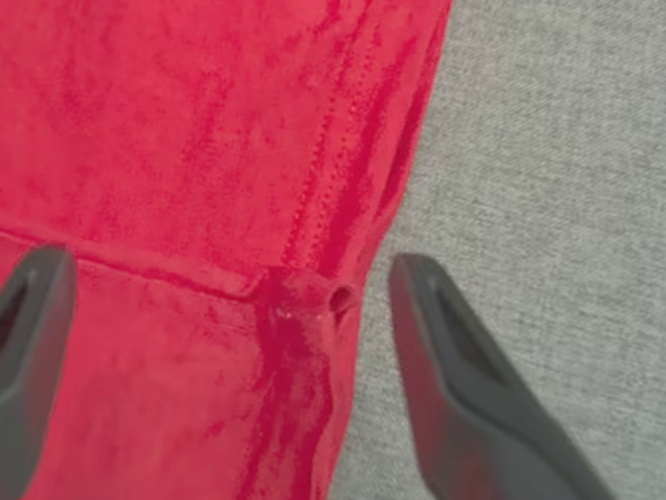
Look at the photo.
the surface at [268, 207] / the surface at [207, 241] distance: 15 mm
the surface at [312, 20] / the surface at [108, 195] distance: 65 mm
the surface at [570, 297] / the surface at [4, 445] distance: 129 mm
